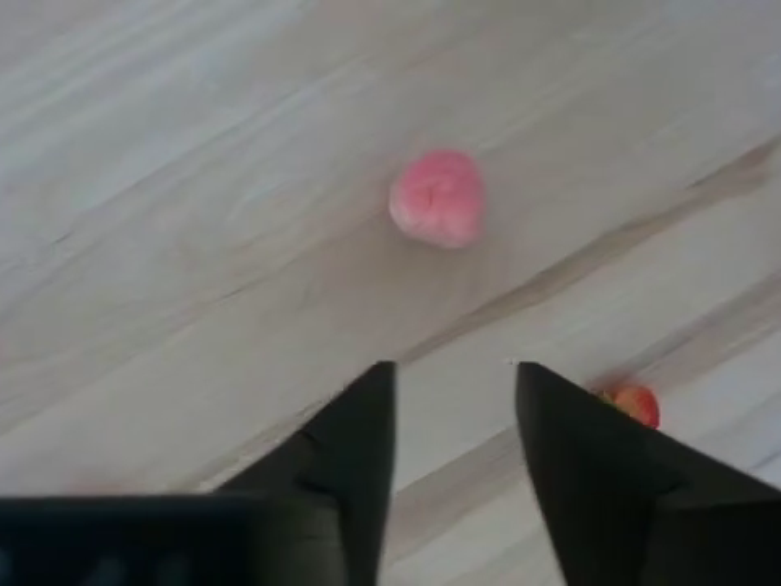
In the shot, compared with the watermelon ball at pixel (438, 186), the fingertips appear lower.
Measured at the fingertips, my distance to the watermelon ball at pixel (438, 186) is 2.7 inches.
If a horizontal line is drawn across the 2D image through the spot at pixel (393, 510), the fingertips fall above it.
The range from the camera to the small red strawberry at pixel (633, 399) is 7.5 inches.
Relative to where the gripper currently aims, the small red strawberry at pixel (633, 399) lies 2.7 inches right and 1.7 inches down.
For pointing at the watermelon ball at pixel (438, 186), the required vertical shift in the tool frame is up.
